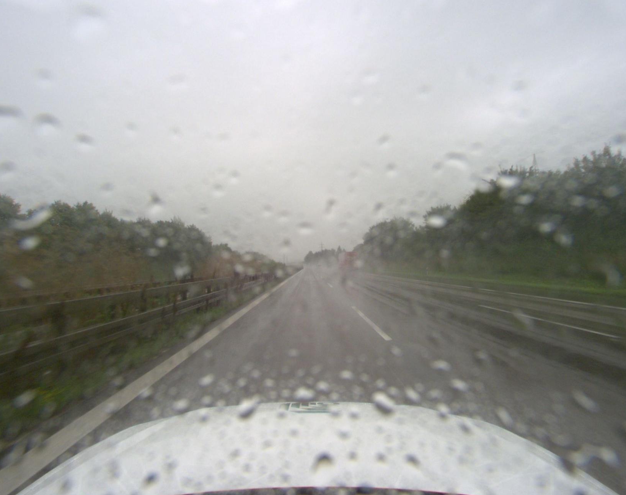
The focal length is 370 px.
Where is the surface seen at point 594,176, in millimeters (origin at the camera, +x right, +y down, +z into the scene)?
(19527, -4802, 26539)

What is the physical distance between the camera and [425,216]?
60.9m

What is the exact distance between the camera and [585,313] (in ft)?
34.9

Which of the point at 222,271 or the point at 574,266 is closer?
the point at 222,271

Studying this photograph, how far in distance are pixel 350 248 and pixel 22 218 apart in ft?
162

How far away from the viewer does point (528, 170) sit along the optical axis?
38.3 meters

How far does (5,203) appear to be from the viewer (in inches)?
1499

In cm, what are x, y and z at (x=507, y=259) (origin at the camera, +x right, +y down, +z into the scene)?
(1737, 114, 3367)

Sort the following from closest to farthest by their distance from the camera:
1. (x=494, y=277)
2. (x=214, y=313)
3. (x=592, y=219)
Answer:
(x=214, y=313) < (x=592, y=219) < (x=494, y=277)

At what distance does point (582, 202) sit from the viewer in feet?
93.0

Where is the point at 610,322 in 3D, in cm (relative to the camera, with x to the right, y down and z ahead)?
(723, 183, 918)

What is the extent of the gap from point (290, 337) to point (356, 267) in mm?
63211

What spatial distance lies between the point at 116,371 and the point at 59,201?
53.4 meters

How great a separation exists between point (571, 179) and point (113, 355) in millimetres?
32572

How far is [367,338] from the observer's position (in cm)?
743

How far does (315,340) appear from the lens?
24.0ft

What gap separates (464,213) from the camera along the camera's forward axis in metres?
46.1

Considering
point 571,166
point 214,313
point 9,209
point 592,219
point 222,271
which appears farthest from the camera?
point 9,209

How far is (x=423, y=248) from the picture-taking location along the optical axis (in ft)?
210

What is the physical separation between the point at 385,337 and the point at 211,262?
42.9 feet

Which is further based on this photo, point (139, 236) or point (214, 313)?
point (139, 236)

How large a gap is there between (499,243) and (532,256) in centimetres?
787

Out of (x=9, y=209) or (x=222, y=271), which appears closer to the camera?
(x=222, y=271)
